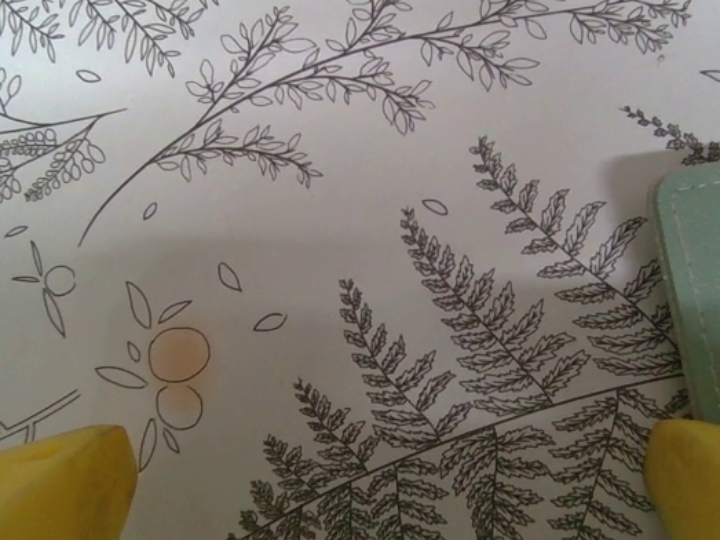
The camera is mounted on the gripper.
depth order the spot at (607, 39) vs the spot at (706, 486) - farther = the spot at (607, 39)
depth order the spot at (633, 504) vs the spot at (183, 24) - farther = the spot at (183, 24)
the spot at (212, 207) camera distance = 4.3 inches
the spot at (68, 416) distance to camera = 4.4 inches
